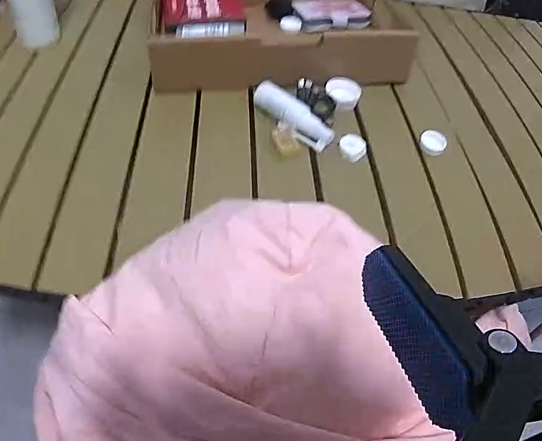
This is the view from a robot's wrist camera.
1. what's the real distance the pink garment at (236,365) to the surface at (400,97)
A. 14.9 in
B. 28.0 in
A
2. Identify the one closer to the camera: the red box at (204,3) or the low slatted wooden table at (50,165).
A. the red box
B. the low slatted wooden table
B
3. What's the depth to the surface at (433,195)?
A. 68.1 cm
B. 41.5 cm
B
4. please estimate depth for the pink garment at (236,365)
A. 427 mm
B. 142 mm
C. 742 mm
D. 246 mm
D
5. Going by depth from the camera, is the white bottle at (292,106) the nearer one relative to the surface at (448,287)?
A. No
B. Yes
A
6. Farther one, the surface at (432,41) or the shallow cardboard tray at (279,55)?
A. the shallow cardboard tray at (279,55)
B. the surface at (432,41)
B
